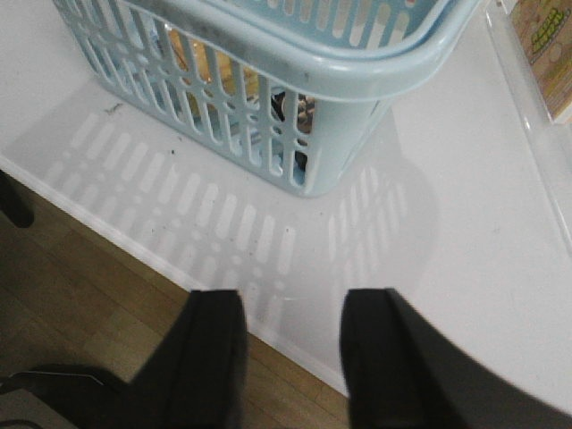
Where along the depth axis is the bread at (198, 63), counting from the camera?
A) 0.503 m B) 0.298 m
B)
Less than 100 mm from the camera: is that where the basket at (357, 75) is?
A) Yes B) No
B)
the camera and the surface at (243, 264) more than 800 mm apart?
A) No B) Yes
A)
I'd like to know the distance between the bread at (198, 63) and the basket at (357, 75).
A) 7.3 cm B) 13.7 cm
B)
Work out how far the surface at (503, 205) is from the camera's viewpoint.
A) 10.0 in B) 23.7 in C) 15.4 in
C)
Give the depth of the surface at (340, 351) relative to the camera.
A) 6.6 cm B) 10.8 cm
B)
